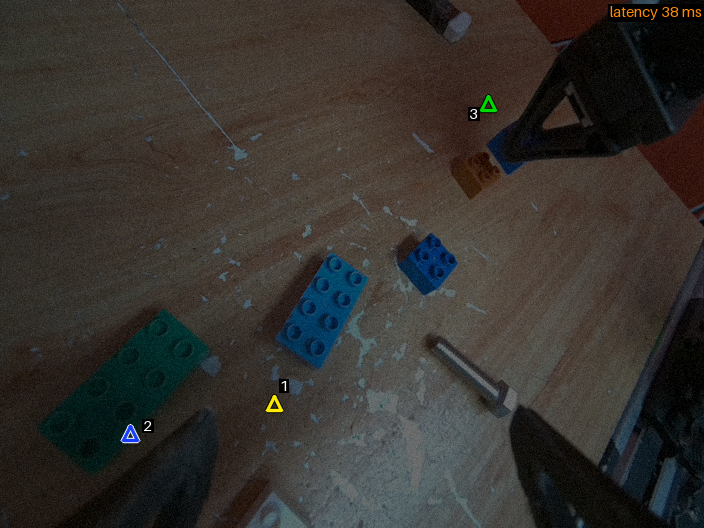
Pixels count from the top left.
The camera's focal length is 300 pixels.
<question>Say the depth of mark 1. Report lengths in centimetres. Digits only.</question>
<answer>17.9</answer>
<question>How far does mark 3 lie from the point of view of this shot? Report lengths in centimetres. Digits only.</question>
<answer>35.0</answer>
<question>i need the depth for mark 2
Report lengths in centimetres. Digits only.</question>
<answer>14.1</answer>
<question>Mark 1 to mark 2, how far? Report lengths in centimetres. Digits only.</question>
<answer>6.8</answer>
